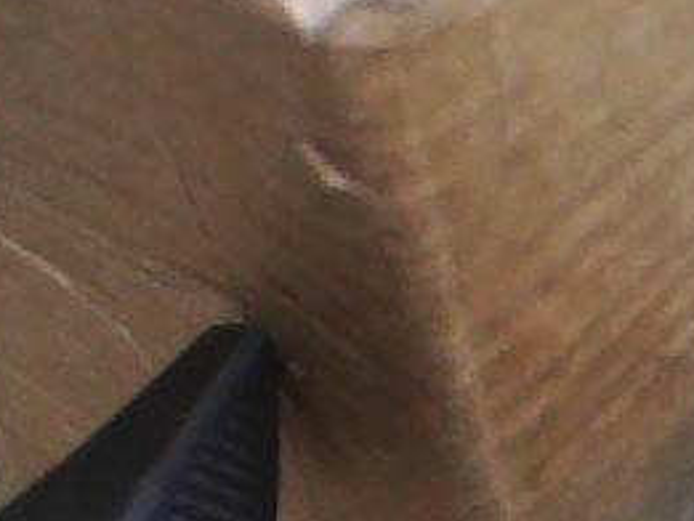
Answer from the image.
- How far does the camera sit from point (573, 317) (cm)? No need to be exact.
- ~11 centimetres
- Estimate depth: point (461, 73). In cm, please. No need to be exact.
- ~9 centimetres
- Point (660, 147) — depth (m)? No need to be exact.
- ~0.11 metres
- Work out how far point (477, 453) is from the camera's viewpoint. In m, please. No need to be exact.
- ~0.11 metres
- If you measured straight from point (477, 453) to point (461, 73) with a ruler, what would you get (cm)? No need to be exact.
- ~3 centimetres
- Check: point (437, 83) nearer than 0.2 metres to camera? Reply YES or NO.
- YES
